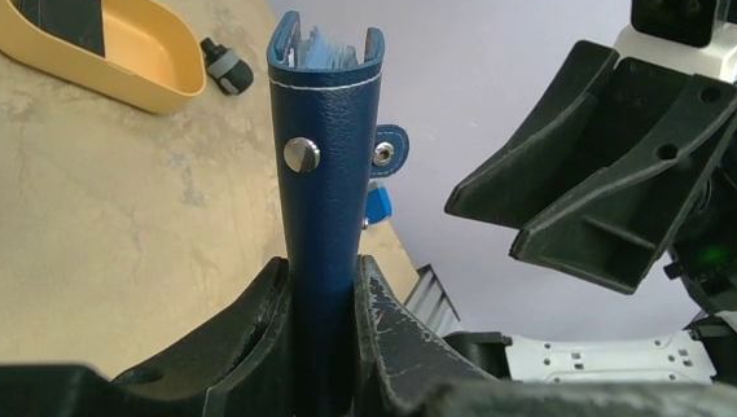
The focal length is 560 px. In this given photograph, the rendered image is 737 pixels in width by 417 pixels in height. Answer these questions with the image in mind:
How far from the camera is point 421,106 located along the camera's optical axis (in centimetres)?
79.1

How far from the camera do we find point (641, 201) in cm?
24.5

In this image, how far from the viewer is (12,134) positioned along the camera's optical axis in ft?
1.23

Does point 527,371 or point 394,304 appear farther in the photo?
point 527,371

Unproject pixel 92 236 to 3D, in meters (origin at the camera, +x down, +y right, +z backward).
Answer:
(0.020, -0.201, -0.400)

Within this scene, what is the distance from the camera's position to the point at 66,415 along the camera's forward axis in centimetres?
3.4

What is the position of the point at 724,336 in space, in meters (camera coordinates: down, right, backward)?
(0.117, 0.328, -0.525)

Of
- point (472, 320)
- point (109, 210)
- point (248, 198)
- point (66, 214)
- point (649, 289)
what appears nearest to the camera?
point (66, 214)

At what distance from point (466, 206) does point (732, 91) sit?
0.398ft

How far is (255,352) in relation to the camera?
0.08 meters

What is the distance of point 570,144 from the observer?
277 mm

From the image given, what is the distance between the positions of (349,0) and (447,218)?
347 mm

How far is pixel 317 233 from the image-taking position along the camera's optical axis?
0.346 feet

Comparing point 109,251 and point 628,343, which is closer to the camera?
point 109,251

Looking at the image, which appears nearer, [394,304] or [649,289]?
[394,304]

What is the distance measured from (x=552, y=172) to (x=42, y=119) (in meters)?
0.36

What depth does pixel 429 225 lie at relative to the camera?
0.84m

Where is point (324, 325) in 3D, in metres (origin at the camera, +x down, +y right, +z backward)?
(0.024, -0.009, -0.115)

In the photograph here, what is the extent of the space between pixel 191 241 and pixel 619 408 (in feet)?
1.58

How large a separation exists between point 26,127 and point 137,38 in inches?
6.58

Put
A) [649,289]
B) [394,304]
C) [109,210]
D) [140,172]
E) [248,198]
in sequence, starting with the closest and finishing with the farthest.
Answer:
[394,304], [109,210], [140,172], [248,198], [649,289]

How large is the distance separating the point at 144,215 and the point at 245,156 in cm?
17.0

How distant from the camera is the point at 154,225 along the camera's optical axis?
45.2 cm
